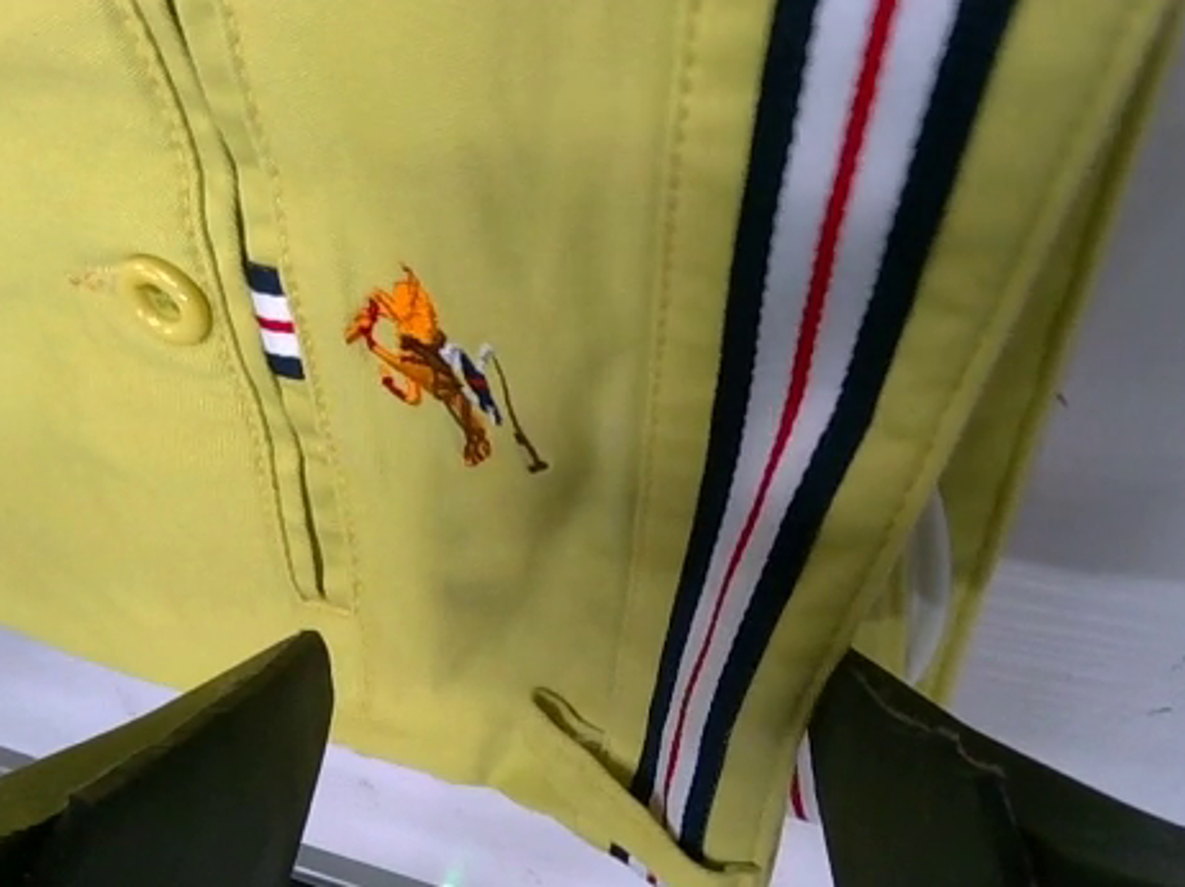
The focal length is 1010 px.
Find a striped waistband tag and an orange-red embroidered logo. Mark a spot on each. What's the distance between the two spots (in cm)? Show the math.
Striped waistband tag: pixel (280, 339), depth ≈ 15.1 cm
Orange-red embroidered logo: pixel (421, 365), depth ≈ 14.3 cm
Gap across the image ≈ 2.4 cm
Depth gap = 15.1 − 14.3 = 0.8 cm
Straight-line distance = √(gap across the image² + depth gap²) = √(2.4² + 0.8²) = 2.5 cm
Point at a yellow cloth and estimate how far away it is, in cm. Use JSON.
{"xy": [491, 134], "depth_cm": 11.4}
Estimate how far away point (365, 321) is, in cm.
14.2
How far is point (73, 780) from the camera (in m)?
0.090
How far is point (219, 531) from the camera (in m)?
0.190
